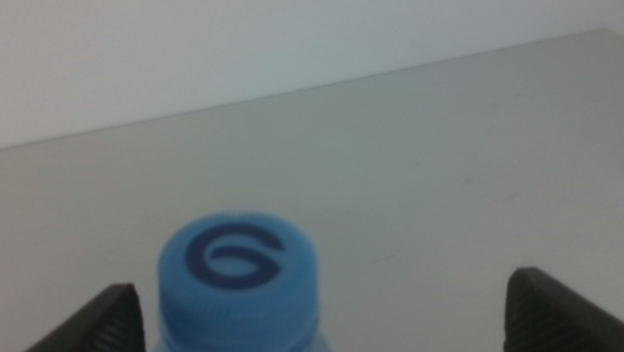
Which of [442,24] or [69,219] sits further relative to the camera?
[442,24]

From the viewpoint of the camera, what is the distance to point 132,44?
0.45 metres

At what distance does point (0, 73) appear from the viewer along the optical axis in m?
0.42

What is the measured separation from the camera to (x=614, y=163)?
470 mm

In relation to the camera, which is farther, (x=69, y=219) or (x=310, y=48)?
(x=310, y=48)

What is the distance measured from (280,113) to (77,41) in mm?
166

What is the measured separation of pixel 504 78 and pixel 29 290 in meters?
0.46

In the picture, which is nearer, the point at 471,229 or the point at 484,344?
the point at 484,344

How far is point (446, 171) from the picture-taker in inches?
17.45

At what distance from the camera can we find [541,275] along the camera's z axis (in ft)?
0.37

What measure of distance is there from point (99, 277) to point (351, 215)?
0.16 meters

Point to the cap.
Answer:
[238, 265]

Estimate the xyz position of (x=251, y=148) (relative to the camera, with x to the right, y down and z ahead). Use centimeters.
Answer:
(-4.6, -2.1, 45.3)

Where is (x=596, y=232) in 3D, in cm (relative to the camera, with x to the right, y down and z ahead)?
(18.8, 3.7, 39.7)

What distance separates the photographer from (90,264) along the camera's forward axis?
34.1 cm

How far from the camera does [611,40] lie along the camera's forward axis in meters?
0.70

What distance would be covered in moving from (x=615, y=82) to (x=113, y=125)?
1.575 ft

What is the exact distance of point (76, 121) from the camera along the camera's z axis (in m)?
0.47
